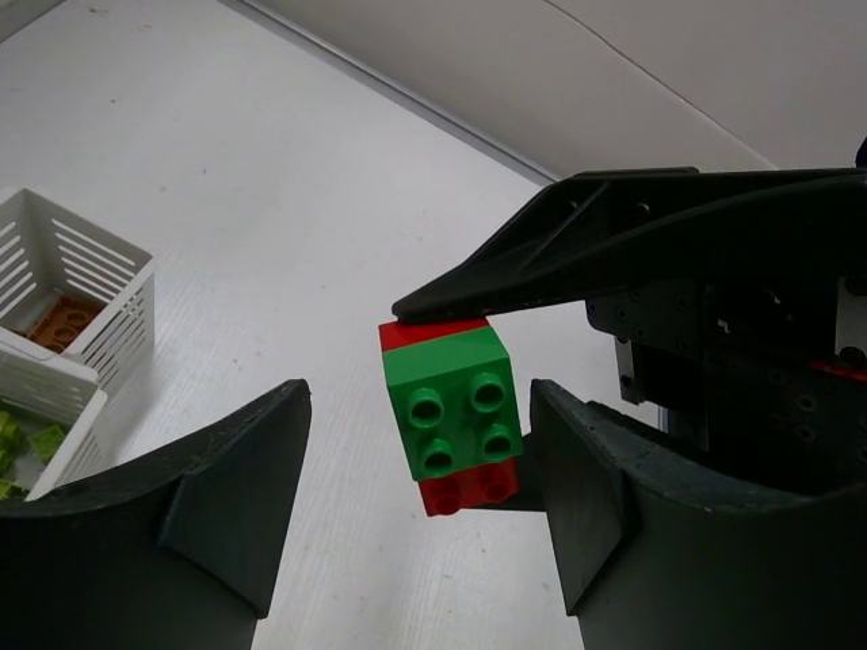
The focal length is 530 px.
<question>To crop this photo so the green lego located at <46, 440> is cut out but the green brick located at <450, 385> stays in, which side should be trimmed: right or left?</question>
<answer>Left.</answer>
<question>Does dragging the white slotted basket located at <56, 256> rightward take it away from the middle of the image?</question>
<answer>No.</answer>
<question>In the image, which direction should the green lego located at <46, 440> be nudged to increase its distance from the green brick located at <450, 385>, right or left?</question>
<answer>Left.</answer>
<question>Which half of the photo should I crop off to remove the part of the white slotted basket located at <56, 256>, left or right?</question>
<answer>Left.</answer>
